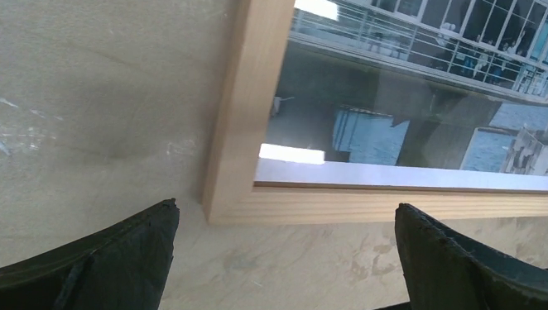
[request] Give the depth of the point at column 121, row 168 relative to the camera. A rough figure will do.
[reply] 18 cm or so.
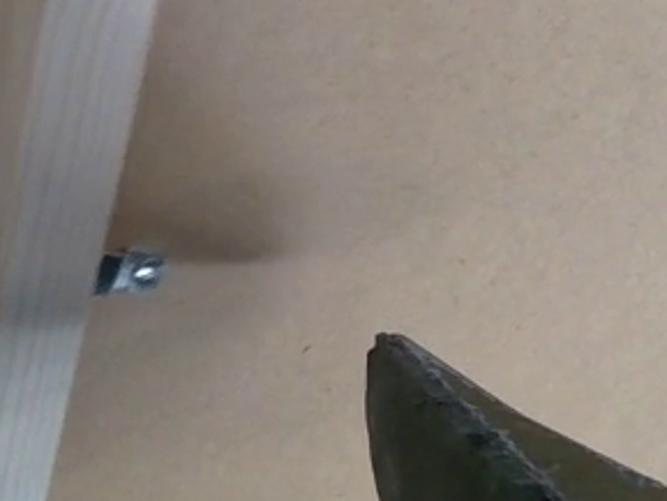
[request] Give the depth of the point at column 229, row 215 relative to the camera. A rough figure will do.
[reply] 16 cm or so.
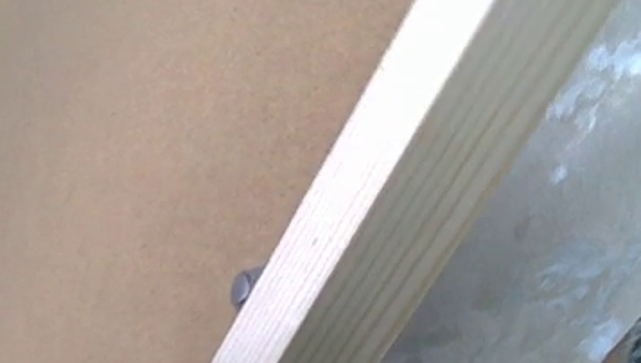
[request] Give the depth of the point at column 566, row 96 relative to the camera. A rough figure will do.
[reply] 39 cm or so.
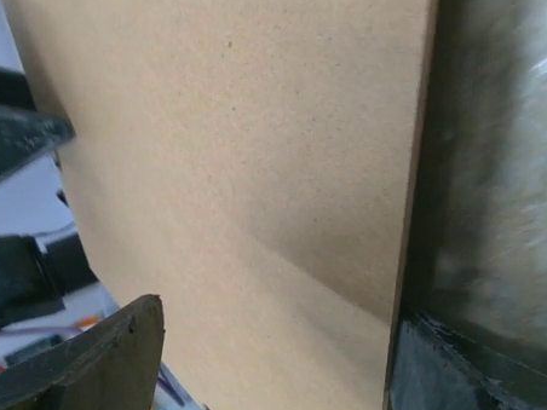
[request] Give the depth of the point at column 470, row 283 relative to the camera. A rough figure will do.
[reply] 12 cm or so.
